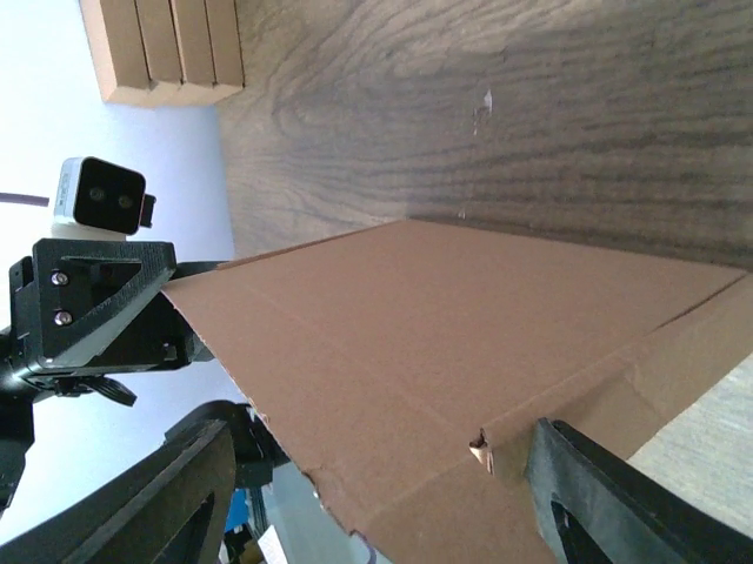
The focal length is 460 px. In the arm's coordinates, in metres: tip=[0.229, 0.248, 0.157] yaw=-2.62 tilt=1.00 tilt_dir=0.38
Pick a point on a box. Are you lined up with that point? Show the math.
Box: pixel (401, 353)
Spot straight below the gripper: (381, 447)
Gap right in the image ≈ -0.028 m (measured parallel to the ground, though from here the point appears right of the landing spot)
Gap up in the image ≈ 0.004 m
Image right, in the arm's axes = (cos(yaw), sin(yaw)) = (cos(-2.62), sin(-2.62)) = (-0.867, -0.498)
Image up, in the arm's axes = (-sin(yaw), cos(yaw)) = (0.498, -0.867)
Move = gap right × image right + gap up × image up = -0.028 × (-0.867, -0.498) + 0.004 × (0.498, -0.867) = (0.026, 0.010) m
Goal = tip + move = (0.229, 0.248) + (0.026, 0.010) = (0.255, 0.258) m
Distance to move = √(0.026² + 0.010²) = 0.028 m
Lined up (within 0.02 m)? 0.028 ≥ 0.02, so no
